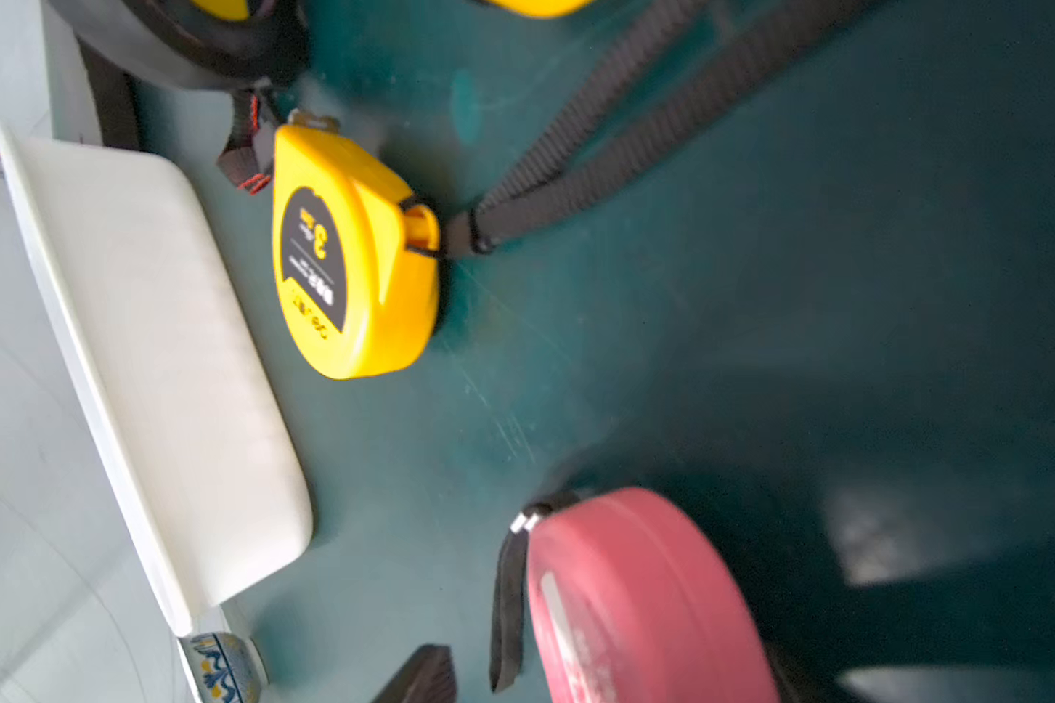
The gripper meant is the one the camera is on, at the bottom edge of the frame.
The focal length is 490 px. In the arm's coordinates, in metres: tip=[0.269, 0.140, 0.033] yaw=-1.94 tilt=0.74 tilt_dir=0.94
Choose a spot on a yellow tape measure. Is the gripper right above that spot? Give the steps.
Yellow tape measure: at (356, 237)
Going straight down, the gripper lands at: (657, 611)
Offset right in the picture ≈ -0.072 m
Offset up in the picture ≈ 0.077 m
Picture right, in the arm's axes = (cos(yaw), sin(yaw)) = (cos(-1.94), sin(-1.94)) = (-0.361, -0.933)
Picture up, in the arm's axes = (-sin(yaw), cos(yaw)) = (0.933, -0.361)
Move = offset right × picture right + offset up × picture up = -0.072 × (-0.361, -0.933) + 0.077 × (0.933, -0.361) = (0.098, 0.039) m
New position = tip + move = (0.269, 0.140) + (0.098, 0.039) = (0.367, 0.179) m
Length of the move = √(0.098² + 0.039²) = 0.105 m
Lined up (within 0.02 m)? 0.105 ≥ 0.02, so no
